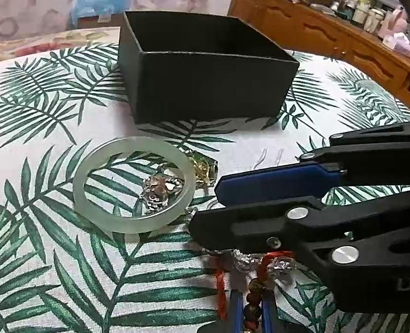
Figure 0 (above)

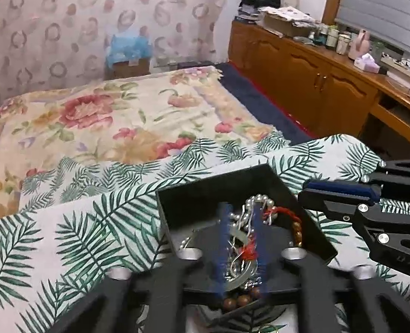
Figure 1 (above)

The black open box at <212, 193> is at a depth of 9 inches.
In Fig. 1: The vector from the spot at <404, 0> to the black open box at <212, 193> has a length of 72 inches.
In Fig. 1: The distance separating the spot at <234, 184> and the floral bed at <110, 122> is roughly 31 inches.
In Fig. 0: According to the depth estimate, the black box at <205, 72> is 8 inches from the camera.
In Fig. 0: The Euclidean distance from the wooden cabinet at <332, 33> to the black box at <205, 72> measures 59 inches.
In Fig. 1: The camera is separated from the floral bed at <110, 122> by 35 inches.
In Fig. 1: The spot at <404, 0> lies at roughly 31 inches from the camera.
